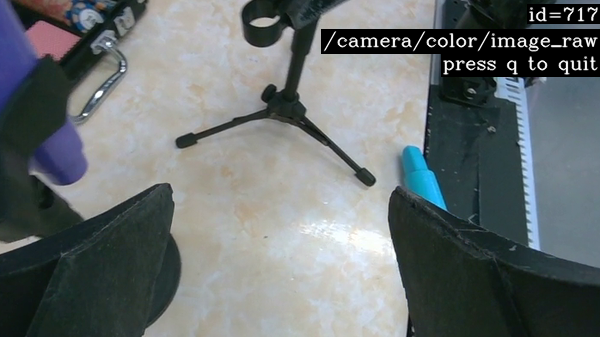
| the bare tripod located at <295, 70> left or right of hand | right |
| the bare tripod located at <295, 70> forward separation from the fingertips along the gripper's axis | 0.20 m |
